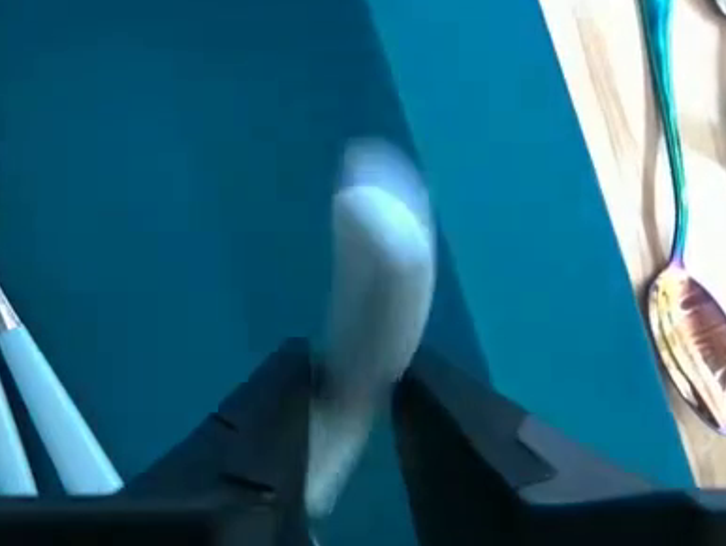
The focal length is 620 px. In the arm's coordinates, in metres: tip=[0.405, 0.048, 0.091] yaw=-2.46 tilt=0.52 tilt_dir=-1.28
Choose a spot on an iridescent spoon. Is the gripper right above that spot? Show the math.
Iridescent spoon: pixel (694, 337)
Going straight down, the gripper lands at: (365, 372)
Gap right in the picture ≈ 0.157 m
Gap up in the picture ≈ 0.008 m
Picture right, in the arm's axes = (cos(yaw), sin(yaw)) = (cos(-2.46), sin(-2.46)) = (-0.777, -0.630)
Picture up, in the arm's axes = (-sin(yaw), cos(yaw)) = (0.630, -0.777)
Move = gap right · picture right + gap up · picture up = 0.157 · (-0.777, -0.630) + 0.008 · (0.630, -0.777) = (-0.117, -0.105) m
Goal = tip + move = (0.405, 0.048) + (-0.117, -0.105) = (0.288, -0.057) m
Length of the move = √((-0.117)² + (-0.105)²) = 0.157 m
Lined up (within 0.02 m)? 0.157 ≥ 0.02, so no
